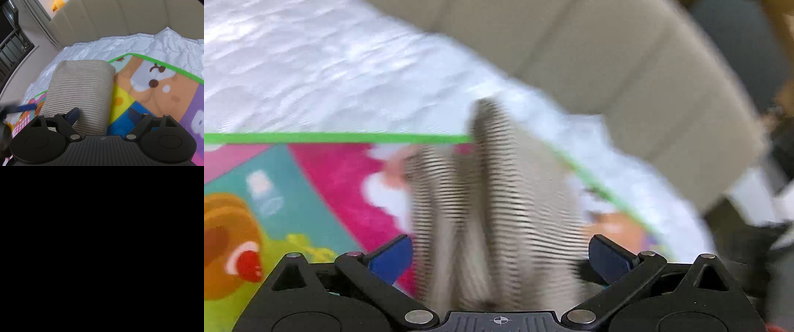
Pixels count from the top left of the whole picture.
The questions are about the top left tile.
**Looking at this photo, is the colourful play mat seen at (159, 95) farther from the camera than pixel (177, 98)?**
yep

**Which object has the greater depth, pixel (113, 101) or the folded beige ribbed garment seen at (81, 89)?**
pixel (113, 101)

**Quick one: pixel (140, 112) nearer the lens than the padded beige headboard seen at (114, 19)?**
yep

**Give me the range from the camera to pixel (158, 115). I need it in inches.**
5.5 in

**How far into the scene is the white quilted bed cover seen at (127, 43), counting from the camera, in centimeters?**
33.7 cm

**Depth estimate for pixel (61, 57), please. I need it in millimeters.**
616 mm

